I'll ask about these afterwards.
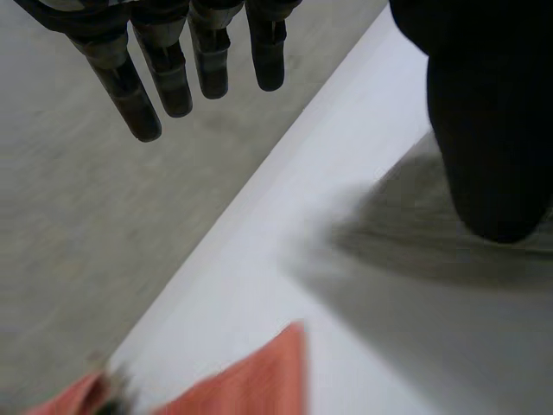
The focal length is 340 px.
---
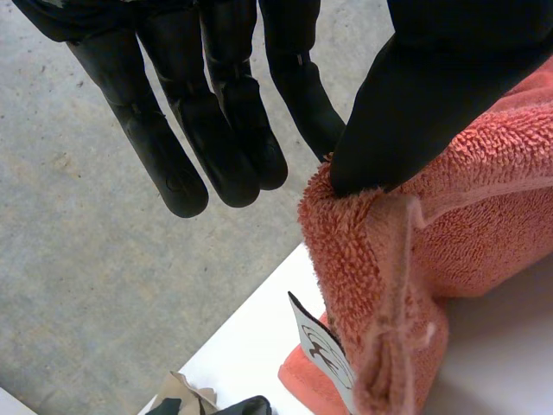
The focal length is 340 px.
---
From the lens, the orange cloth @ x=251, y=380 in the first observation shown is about 19 centimetres away.
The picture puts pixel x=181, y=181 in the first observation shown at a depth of 58 centimetres.
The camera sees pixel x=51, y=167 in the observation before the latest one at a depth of 52 centimetres.
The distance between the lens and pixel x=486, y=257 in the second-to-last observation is 13 centimetres.
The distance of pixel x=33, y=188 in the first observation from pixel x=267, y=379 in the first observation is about 52 centimetres.
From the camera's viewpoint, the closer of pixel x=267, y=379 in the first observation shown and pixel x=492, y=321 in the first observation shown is pixel x=492, y=321 in the first observation shown.
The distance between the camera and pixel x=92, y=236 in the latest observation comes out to 59 centimetres.
